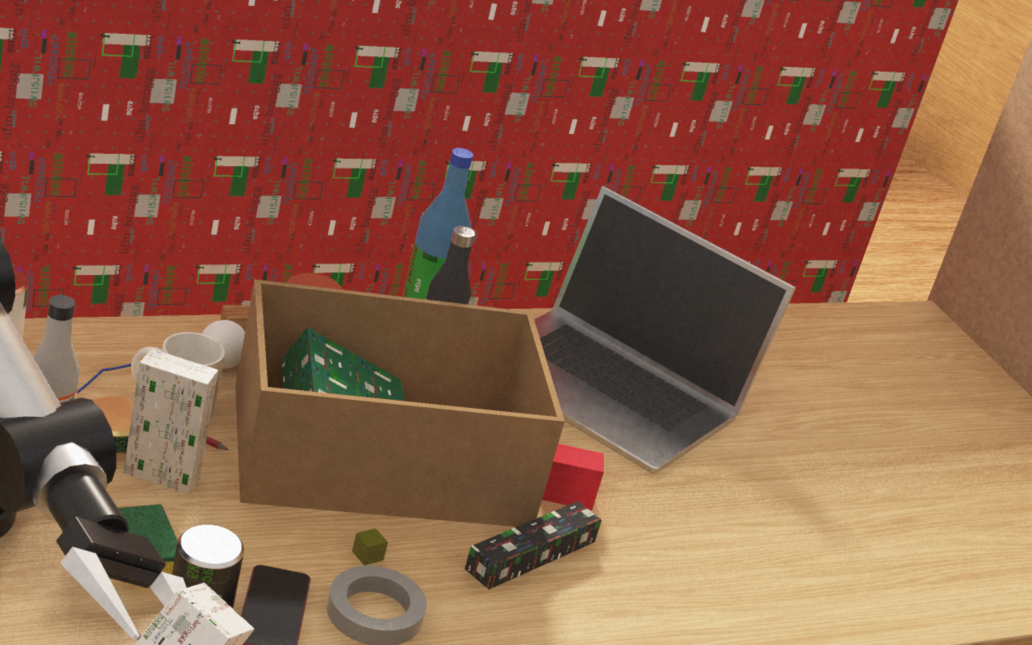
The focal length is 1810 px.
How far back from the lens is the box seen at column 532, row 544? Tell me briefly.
225 centimetres or so.
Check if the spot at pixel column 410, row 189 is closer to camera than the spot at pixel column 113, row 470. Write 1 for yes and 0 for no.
0
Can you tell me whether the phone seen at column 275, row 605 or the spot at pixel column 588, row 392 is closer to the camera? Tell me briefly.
The phone seen at column 275, row 605 sits closer.
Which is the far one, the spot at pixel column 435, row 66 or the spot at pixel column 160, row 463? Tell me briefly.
The spot at pixel column 435, row 66 is farther.
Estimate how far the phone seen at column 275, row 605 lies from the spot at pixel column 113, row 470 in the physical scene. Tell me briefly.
25 centimetres or so.
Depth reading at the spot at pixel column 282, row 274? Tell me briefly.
Roughly 291 centimetres.
